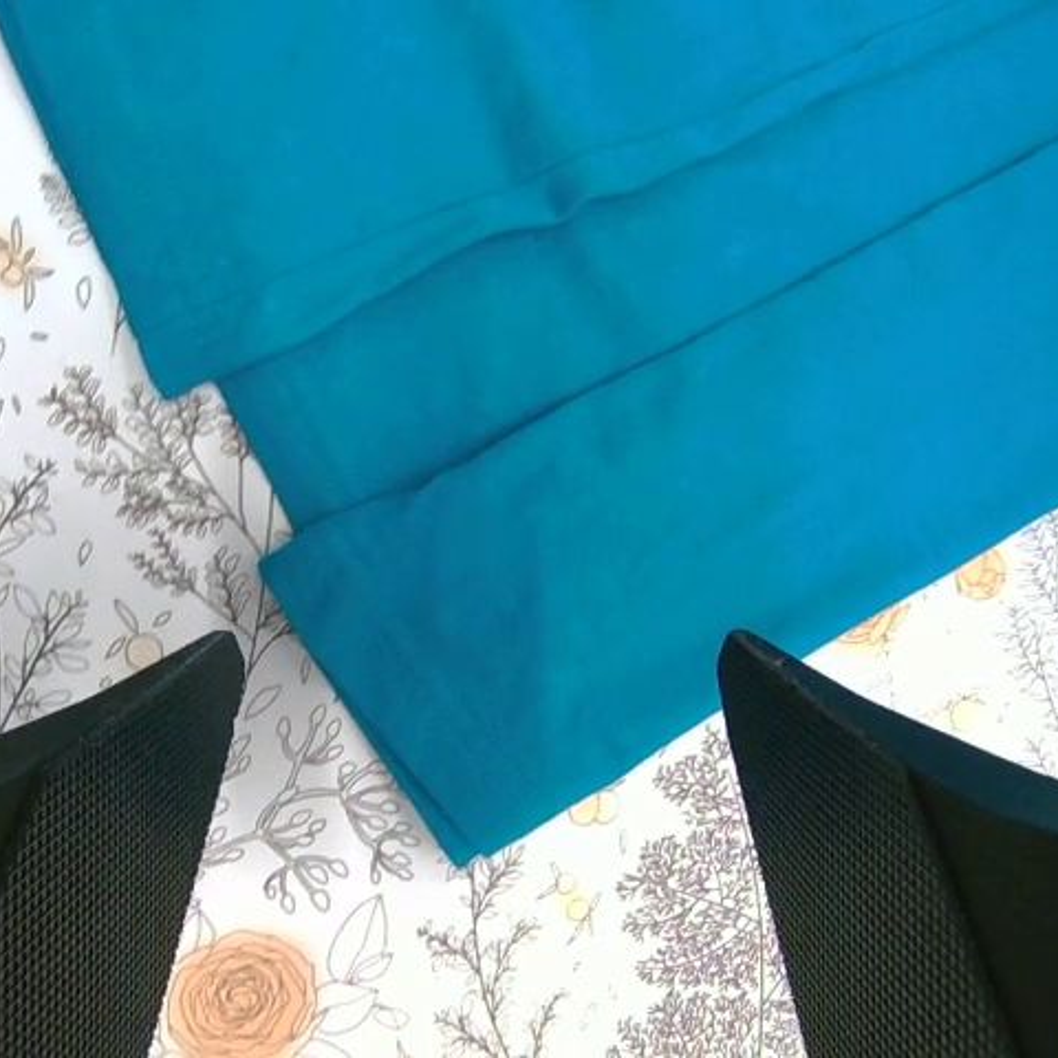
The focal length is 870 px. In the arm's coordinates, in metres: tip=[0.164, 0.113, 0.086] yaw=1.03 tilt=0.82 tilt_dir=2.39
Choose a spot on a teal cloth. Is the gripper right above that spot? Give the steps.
Teal cloth: pixel (629, 331)
Where the gripper would land: (421, 594)
Error right in the image ≈ 0.055 m
Error up in the image ≈ 0.067 m
Image right, in the arm's axes = (cos(yaw), sin(yaw)) = (cos(1.03), sin(1.03)) = (0.515, 0.857)
Image up, in the arm's axes = (-sin(yaw), cos(yaw)) = (-0.857, 0.515)
Move = error right * image right + error up * image up = 0.055 * (0.515, 0.857) + 0.067 * (-0.857, 0.515) = (-0.029, 0.082) m
Target = tip + move = (0.164, 0.113) + (-0.029, 0.082) = (0.135, 0.195) m
Distance to move = sqrt((-0.029)^2 + 0.082^2) = 0.087 m
Lined up (within 0.02 m)? 0.087 >= 0.02, so no
